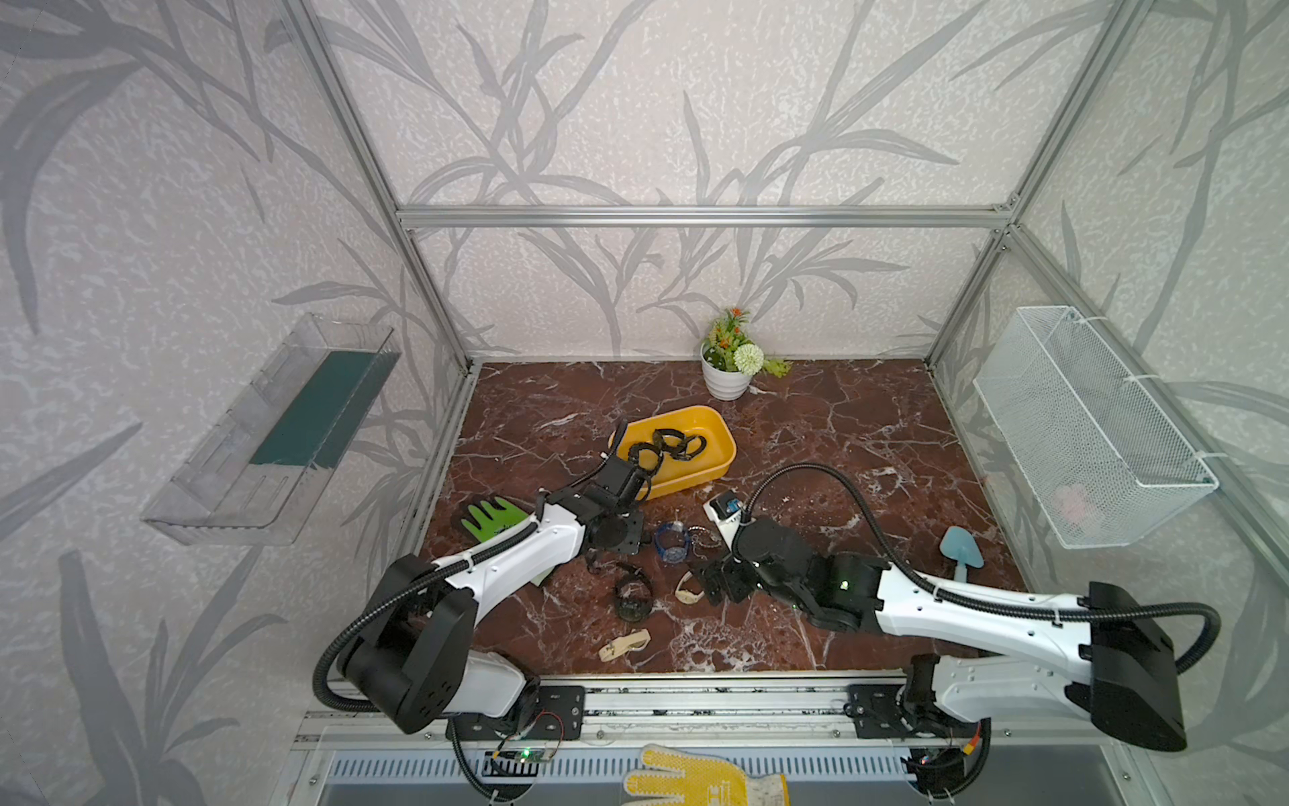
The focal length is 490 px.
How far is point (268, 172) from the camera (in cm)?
68.9
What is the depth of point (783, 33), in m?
0.756
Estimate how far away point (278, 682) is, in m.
0.711
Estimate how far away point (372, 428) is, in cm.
92.6
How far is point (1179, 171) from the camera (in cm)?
66.9
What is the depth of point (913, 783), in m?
0.702
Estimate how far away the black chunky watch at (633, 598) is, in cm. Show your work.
True size ≈ 8.1 cm
Edge pixels: (633, 573), (633, 622)
Size in pixels = 622 - 573 = 49 px
Distance = focal length · true size / size in pixels = 490 · 8.1 / 49 = 81.0 cm
